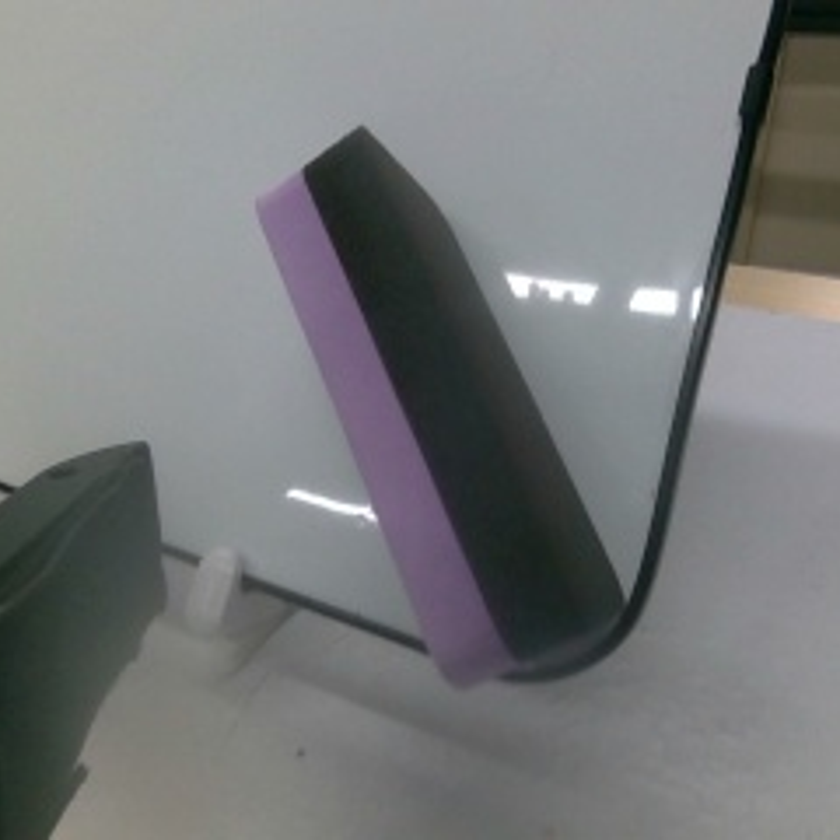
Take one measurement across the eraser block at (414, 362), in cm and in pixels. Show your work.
Real size: about 10.5 cm
Endpoints: (325, 155), (543, 663)
Apparent size = sqrt((543 - 325)^2 + (663 - 155)^2) = 553 px
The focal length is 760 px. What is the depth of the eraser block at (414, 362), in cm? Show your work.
Distance from the camera = focal length * real size / apparent size = 760 * 10.5 / 553 = 14.4 cm
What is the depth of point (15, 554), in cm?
6.8
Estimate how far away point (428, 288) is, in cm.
14.5
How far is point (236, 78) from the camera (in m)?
0.227
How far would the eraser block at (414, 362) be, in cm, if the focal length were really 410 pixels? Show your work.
Distance from the camera = focal length * real size / apparent size = 410 * 10.5 / 553 = 7.8 cm
